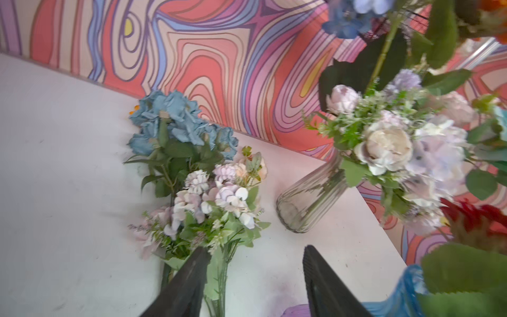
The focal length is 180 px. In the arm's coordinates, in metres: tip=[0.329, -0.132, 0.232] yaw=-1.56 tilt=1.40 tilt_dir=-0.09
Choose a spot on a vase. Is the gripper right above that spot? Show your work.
Vase: at (307, 200)
Going straight down, the gripper lands: below the picture
Gap right in the picture ≈ 0.211 m
Gap up in the picture ≈ 0.205 m
Picture right, in the arm's axes = (cos(yaw), sin(yaw)) = (cos(-1.56), sin(-1.56)) = (0.011, -1.000)
Picture up, in the arm's axes = (-sin(yaw), cos(yaw)) = (1.000, 0.011)
Move = gap right · picture right + gap up · picture up = 0.211 · (0.011, -1.000) + 0.205 · (1.000, 0.011) = (0.207, -0.209) m
Goal = tip + move = (0.329, -0.132) + (0.207, -0.209) = (0.536, -0.341) m
Distance to move = √(0.207² + (-0.209)²) = 0.294 m
Lined up (within 0.02 m)? 0.294 ≥ 0.02, so no
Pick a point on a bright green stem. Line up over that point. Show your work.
Bright green stem: at (397, 19)
Going straight down, the gripper lands: below the picture
Gap right in the picture ≈ 0.111 m
Gap up in the picture ≈ 0.228 m
Picture right, in the arm's axes = (cos(yaw), sin(yaw)) = (cos(-1.56), sin(-1.56)) = (0.011, -1.000)
Picture up, in the arm's axes = (-sin(yaw), cos(yaw)) = (1.000, 0.011)
Move = gap right · picture right + gap up · picture up = 0.111 · (0.011, -1.000) + 0.228 · (1.000, 0.011) = (0.229, -0.108) m
Goal = tip + move = (0.329, -0.132) + (0.229, -0.108) = (0.558, -0.240) m
Distance to move = √(0.229² + (-0.108)²) = 0.253 m
Lined up already (within 0.02 m)? 0.253 ≥ 0.02, so no
